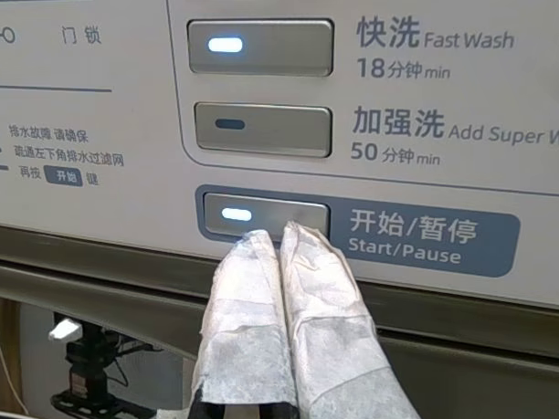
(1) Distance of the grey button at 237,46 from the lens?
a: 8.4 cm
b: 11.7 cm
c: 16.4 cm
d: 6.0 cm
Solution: b
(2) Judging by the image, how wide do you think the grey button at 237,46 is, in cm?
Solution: 1.0 cm.
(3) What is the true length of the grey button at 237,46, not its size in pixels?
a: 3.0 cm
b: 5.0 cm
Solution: a
